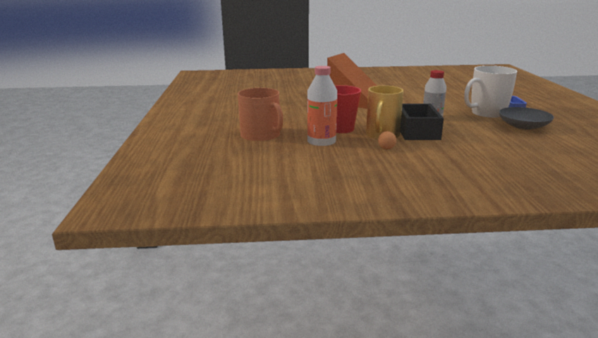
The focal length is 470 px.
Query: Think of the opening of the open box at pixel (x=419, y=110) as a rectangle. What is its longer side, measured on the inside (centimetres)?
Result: 9 centimetres
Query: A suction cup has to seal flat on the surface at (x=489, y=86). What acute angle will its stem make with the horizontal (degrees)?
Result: 1 deg
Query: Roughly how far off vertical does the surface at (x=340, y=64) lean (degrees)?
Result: 53 deg
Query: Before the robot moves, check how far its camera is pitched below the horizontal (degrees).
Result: 24 deg
